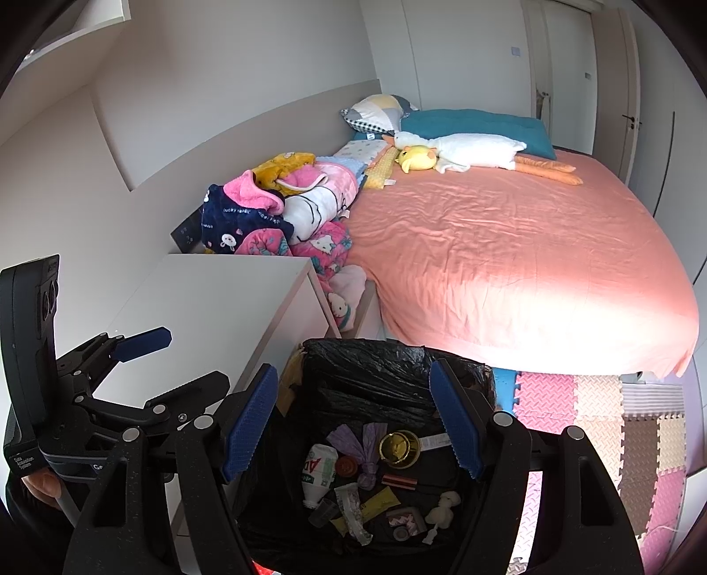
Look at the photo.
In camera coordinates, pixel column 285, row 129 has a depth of 102.1 cm.
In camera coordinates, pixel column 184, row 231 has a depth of 67.5 cm.
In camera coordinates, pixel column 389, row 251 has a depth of 86.8 cm.
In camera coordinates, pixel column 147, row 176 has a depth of 51.6 cm.
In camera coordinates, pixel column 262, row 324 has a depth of 37.9 cm.
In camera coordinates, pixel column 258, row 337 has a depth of 36.3 cm.
